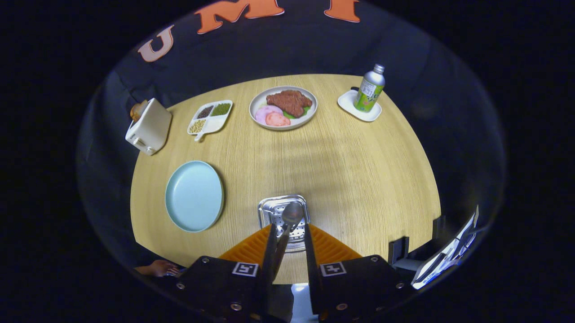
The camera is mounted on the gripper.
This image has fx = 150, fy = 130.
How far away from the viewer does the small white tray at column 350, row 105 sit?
Roughly 0.393m.

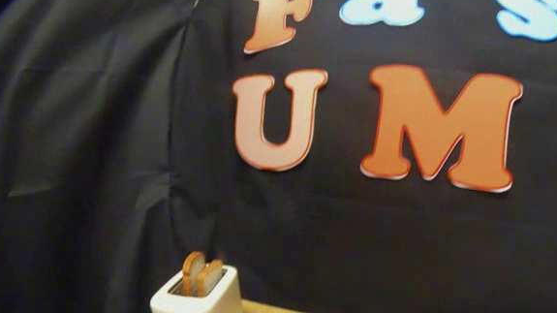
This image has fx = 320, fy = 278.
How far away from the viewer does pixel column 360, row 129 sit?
Roughly 0.722m.

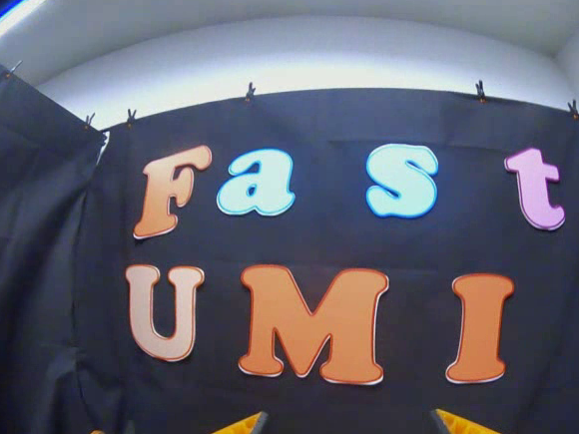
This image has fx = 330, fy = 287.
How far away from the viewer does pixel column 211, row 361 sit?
Roughly 0.745m.

